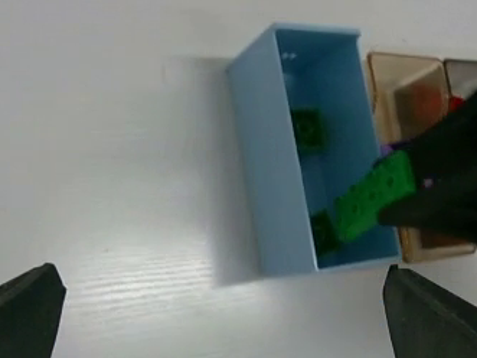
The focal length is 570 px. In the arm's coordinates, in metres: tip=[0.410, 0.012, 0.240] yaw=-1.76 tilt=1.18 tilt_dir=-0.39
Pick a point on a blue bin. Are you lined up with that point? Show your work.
Blue bin: pixel (296, 67)
Where the gripper would land if it went straight down: (68, 324)
Offset right in the image ≈ 0.158 m
Offset up in the image ≈ 0.202 m
Image right, in the arm's axes = (cos(yaw), sin(yaw)) = (cos(-1.76), sin(-1.76)) = (-0.188, -0.982)
Image up, in the arm's axes = (-sin(yaw), cos(yaw)) = (0.982, -0.188)
Move = offset right × image right + offset up × image up = 0.158 × (-0.188, -0.982) + 0.202 × (0.982, -0.188) = (0.169, -0.193) m
Target = tip + move = (0.410, 0.012) + (0.169, -0.193) = (0.579, -0.181) m
Length of the move = √(0.169² + (-0.193)²) = 0.257 m
Lined up (within 0.02 m)? 0.257 ≥ 0.02, so no
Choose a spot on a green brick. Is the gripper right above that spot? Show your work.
Green brick: pixel (389, 182)
Where the gripper would land if it went straight down: (68, 324)
Offset right in the image ≈ 0.170 m
Offset up in the image ≈ 0.085 m
Image right, in the arm's axes = (cos(yaw), sin(yaw)) = (cos(-1.76), sin(-1.76)) = (-0.188, -0.982)
Image up, in the arm's axes = (-sin(yaw), cos(yaw)) = (0.982, -0.188)
Move = offset right × image right + offset up × image up = 0.170 × (-0.188, -0.982) + 0.085 × (0.982, -0.188) = (0.052, -0.183) m
Target = tip + move = (0.410, 0.012) + (0.052, -0.183) = (0.462, -0.171) m
Length of the move = √(0.052² + (-0.183)²) = 0.190 m
Lined up (within 0.02 m)? 0.190 ≥ 0.02, so no
